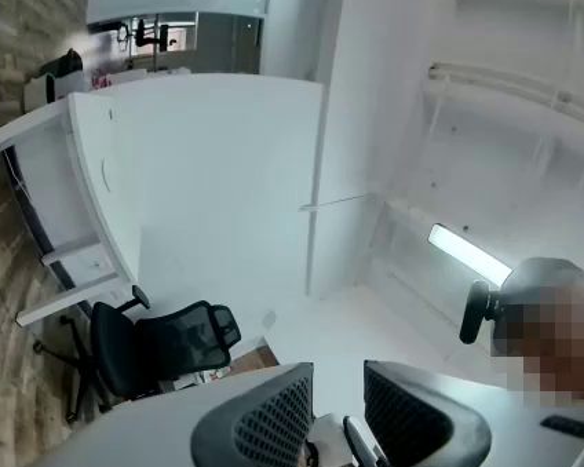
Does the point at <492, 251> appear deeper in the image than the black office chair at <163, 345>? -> yes
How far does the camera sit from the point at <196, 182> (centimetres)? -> Roughly 149.8 centimetres from the viewpoint.
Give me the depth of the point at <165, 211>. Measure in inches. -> It's 58.1 inches away.
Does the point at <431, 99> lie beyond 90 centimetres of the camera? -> yes
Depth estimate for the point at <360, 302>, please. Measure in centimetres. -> That's 287.3 centimetres.
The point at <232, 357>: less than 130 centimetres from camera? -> no
